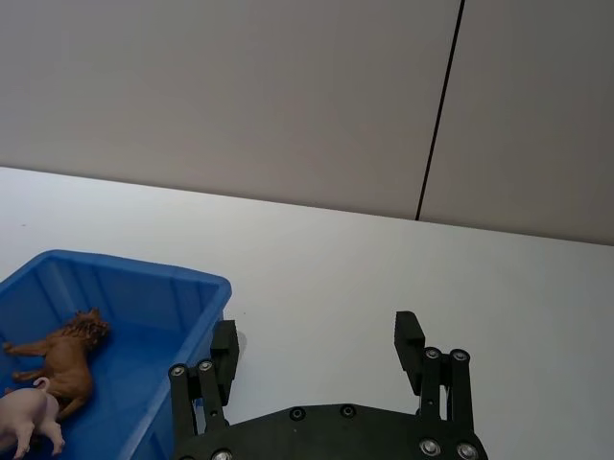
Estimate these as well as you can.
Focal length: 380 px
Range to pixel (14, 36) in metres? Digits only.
0.497
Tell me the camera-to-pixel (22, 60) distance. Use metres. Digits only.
0.514
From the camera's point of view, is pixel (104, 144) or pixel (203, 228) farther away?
pixel (104, 144)
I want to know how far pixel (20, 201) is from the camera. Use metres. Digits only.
0.530
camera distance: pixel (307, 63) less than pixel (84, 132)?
Yes.
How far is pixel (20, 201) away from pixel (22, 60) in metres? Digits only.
0.194
